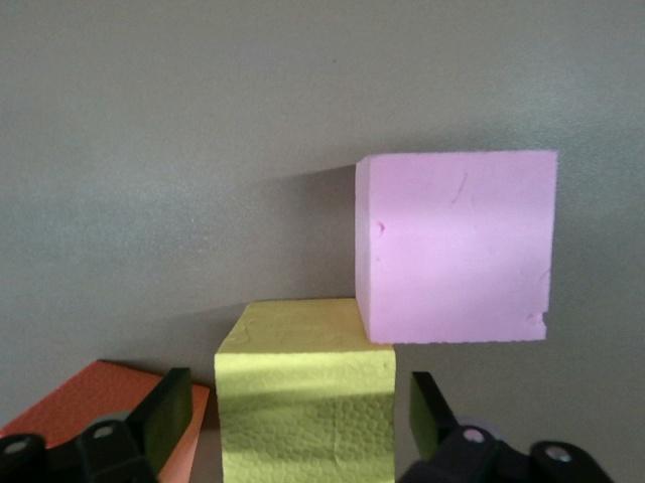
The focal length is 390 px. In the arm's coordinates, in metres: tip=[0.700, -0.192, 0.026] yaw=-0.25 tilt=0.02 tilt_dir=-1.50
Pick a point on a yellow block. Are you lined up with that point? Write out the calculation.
Yellow block: pixel (304, 401)
Where the gripper would land: (301, 393)
Gap right in the image ≈ 0.004 m
Gap up in the image ≈ 0.013 m, ignoring height (the point only appears below the landing spot because of the viewpoint)
Image right, in the arm's axes = (cos(yaw), sin(yaw)) = (cos(-0.25), sin(-0.25)) = (0.969, -0.247)
Image up, in the arm's axes = (-sin(yaw), cos(yaw)) = (0.247, 0.969)
Move = gap right × image right + gap up × image up = 0.004 × (0.969, -0.247) + 0.013 × (0.247, 0.969) = (0.007, 0.012) m
Goal = tip + move = (0.700, -0.192) + (0.007, 0.012) = (0.707, -0.180) m
Distance to move = √(0.007² + 0.012²) = 0.014 m
Lined up (within 0.02 m)? 0.014 < 0.02, so yes
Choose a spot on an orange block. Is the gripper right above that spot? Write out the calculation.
Orange block: pixel (100, 401)
Where the gripper would land: (301, 393)
Gap right in the image ≈ -0.085 m
Gap up in the image ≈ -0.002 m
Image right, in the arm's axes = (cos(yaw), sin(yaw)) = (cos(-0.25), sin(-0.25)) = (0.969, -0.247)
Image up, in the arm's axes = (-sin(yaw), cos(yaw)) = (0.247, 0.969)
Move = gap right × image right + gap up × image up = -0.085 × (0.969, -0.247) + (-0.002) × (0.247, 0.969) = (-0.083, 0.019) m
Goal = tip + move = (0.700, -0.192) + (-0.083, 0.019) = (0.617, -0.173) m
Distance to move = √((-0.083)² + 0.019²) = 0.085 m
Lined up (within 0.02 m)? 0.085 ≥ 0.02, so no
